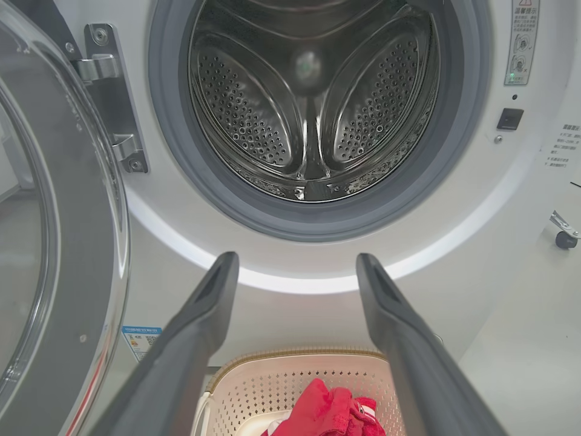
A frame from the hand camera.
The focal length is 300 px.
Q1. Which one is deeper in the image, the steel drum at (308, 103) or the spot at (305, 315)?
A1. The steel drum at (308, 103), by depth.

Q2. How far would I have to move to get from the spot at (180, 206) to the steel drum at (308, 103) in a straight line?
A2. My estimate is 14.8 inches.

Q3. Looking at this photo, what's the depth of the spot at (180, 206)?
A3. Depth: 13.8 inches.

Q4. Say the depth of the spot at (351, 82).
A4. The spot at (351, 82) sits about 22.8 inches away.

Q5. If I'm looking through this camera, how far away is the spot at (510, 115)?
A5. The spot at (510, 115) sits about 11.3 inches away.

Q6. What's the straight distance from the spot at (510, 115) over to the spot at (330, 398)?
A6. The distance is about 14.6 inches.

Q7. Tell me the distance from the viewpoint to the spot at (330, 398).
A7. I'd say 13.4 inches.

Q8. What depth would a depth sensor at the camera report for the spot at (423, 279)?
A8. Maybe 14.9 inches.

